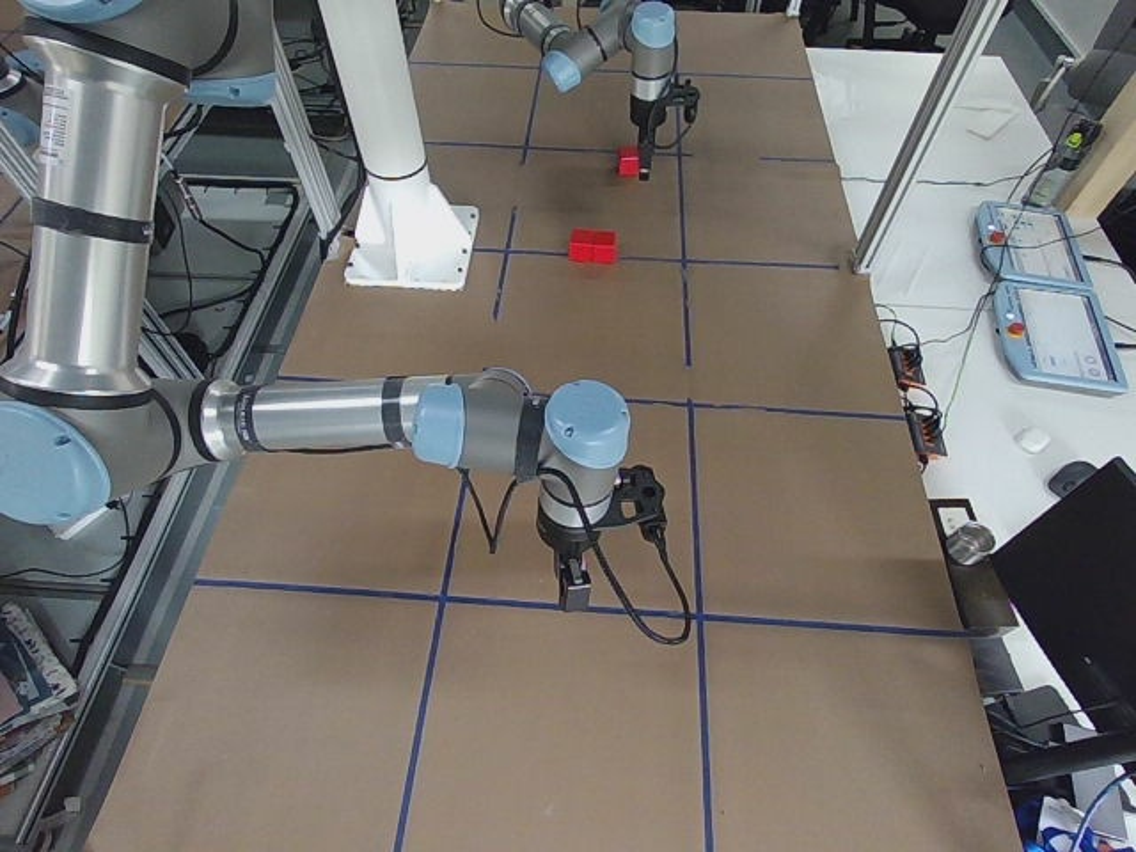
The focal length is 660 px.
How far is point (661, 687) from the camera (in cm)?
94.9
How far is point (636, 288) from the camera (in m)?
1.41
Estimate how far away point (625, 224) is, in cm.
153.8
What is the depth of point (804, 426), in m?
1.21
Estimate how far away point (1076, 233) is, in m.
1.66
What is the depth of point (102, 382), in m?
0.58
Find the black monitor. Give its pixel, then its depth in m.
(1072, 570), 0.855 m
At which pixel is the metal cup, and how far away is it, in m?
(968, 544), 1.087 m
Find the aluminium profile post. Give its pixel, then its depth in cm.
(980, 27), 101.5 cm
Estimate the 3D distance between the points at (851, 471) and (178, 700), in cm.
112.2
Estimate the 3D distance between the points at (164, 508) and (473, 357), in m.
1.22
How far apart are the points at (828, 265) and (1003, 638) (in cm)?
81.0
